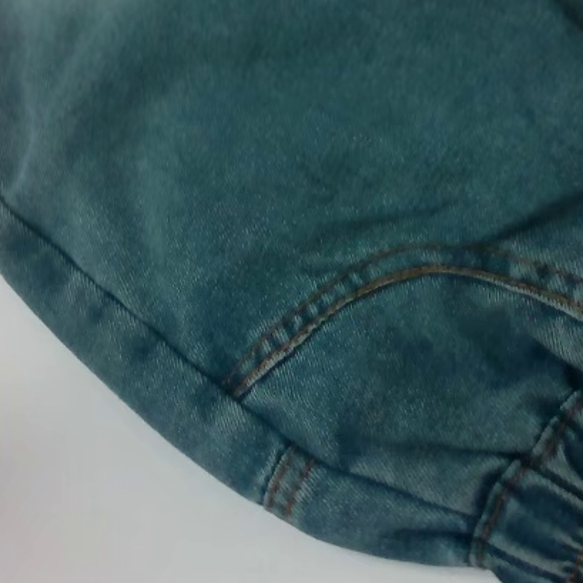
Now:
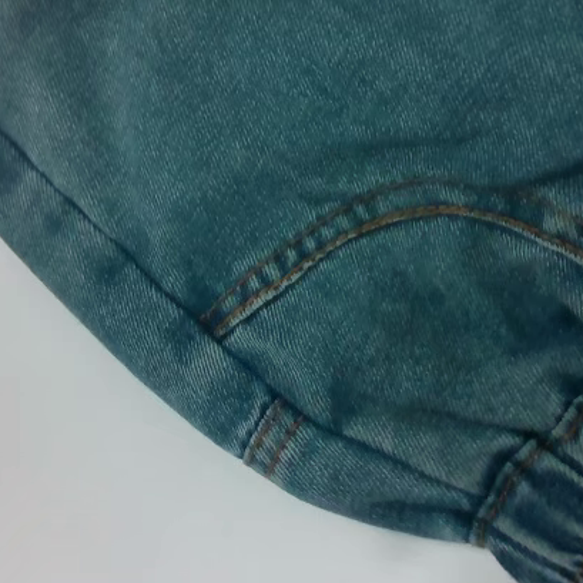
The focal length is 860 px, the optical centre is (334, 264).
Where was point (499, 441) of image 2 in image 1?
[487, 463]
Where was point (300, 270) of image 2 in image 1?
[305, 332]
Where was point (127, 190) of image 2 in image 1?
[156, 279]
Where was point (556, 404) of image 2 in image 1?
[534, 425]
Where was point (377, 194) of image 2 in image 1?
[368, 263]
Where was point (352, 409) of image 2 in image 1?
[357, 450]
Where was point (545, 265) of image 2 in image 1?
[515, 307]
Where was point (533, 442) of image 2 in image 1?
[518, 462]
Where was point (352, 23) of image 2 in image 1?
[337, 125]
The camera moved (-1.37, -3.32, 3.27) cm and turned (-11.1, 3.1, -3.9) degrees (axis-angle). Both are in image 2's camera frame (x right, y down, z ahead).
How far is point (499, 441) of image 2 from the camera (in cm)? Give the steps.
Same point in image 1: (487, 463)
Lens distortion: small
Corrected for the turn = (487, 463) rotated by (11.1, -3.1, 3.9) degrees = (428, 300)
Disparity in y = 300 - 441 = -141 px
Pixels from centre = 300 - 264 = 36 px
Depth = (focal length * move down - pixels from centre * move ahead) / disparity = (860 * (-3.32) - 36 * 3.27) / (-141) = (-2855.2 - 117.72) / (-141) = -2972.92 / (-141) = 21.1 cm
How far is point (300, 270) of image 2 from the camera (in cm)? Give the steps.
Same point in image 1: (305, 332)
Lens distortion: small
Corrected for the turn = (305, 332) rotated by (11.1, -3.1, 3.9) degrees = (259, 161)
Disparity in y = 161 - 270 = -109 px
Pixels from centre = 161 - 264 = -103 px
Depth = (focal length * move down - pixels from centre * move ahead) / disparity = (860 * (-3.32) - (-103) * 3.27) / (-109) = (-2855.2 - (-336.81)) / (-109) = -2518.39 / (-109) = 23.1 cm
